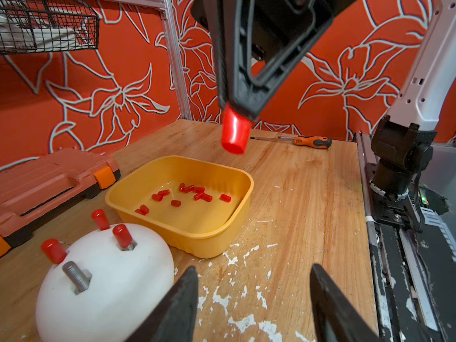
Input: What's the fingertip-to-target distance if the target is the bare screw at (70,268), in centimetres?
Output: That's about 15.5 cm.
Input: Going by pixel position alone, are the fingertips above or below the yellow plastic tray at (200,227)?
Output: In the photo, the fingertips are below the yellow plastic tray at (200,227).
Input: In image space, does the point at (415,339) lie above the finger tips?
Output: No.
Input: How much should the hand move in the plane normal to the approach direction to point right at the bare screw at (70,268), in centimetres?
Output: To center the bare screw at (70,268) on the tool axis, the gripper moves 14.2 cm to the left and 4.8 cm down.
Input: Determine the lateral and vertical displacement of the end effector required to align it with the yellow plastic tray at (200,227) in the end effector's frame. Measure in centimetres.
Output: The gripper should go 9.4 cm to the left and 16.3 cm down.
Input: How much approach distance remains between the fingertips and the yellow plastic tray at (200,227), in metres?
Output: Approximately 0.201 m.
